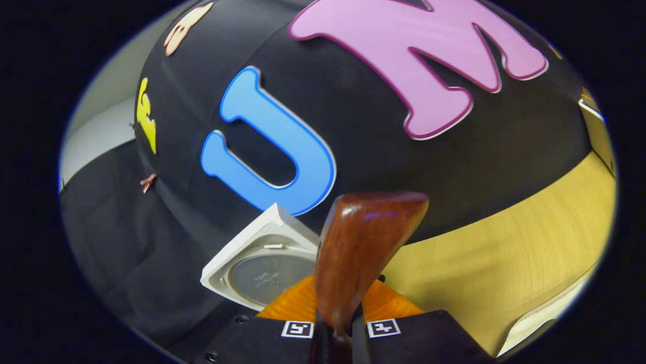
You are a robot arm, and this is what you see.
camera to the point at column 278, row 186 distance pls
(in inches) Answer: 14.5in
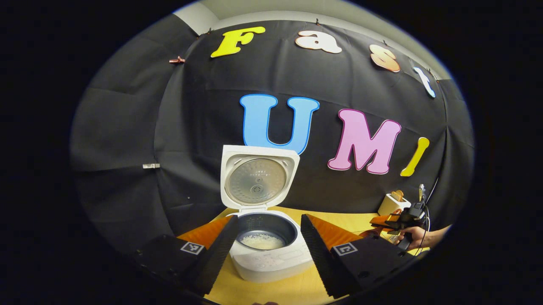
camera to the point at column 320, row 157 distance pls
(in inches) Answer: 22.5in
